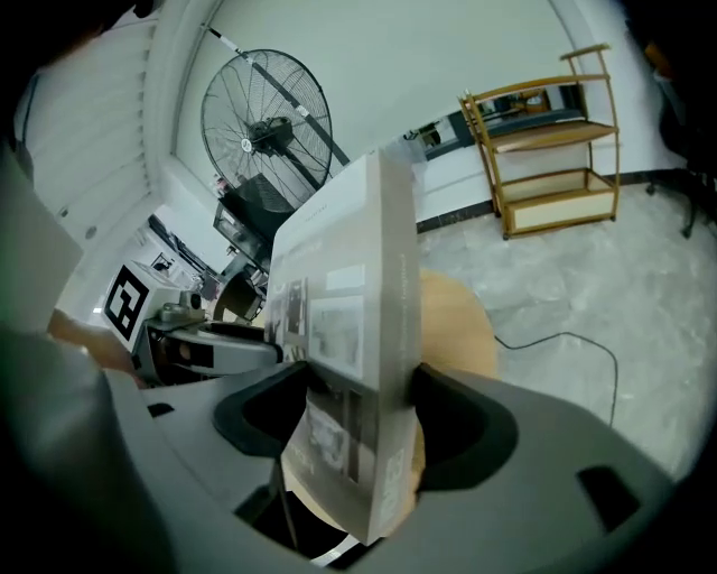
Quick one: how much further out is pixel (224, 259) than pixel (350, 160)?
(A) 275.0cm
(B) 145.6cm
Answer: B
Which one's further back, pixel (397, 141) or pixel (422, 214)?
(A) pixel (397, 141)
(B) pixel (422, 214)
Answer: B
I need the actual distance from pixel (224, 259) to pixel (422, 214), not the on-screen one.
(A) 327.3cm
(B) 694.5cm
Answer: A
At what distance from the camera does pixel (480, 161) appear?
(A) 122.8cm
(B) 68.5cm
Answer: B
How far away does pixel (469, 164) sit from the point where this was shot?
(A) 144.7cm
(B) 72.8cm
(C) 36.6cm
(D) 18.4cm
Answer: B
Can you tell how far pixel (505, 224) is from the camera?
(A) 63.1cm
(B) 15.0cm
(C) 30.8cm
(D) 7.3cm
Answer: A
